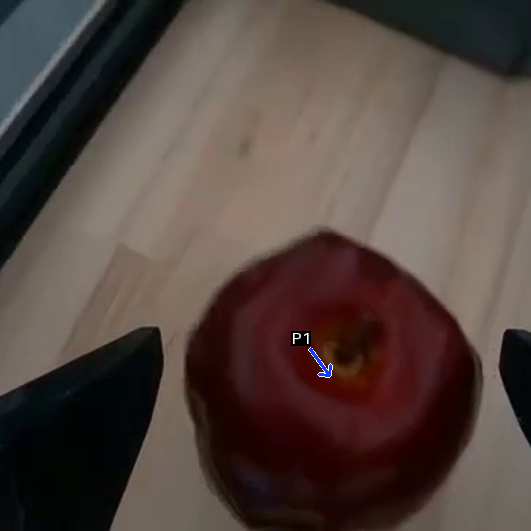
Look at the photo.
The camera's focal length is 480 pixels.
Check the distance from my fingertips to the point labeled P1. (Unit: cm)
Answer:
1.8
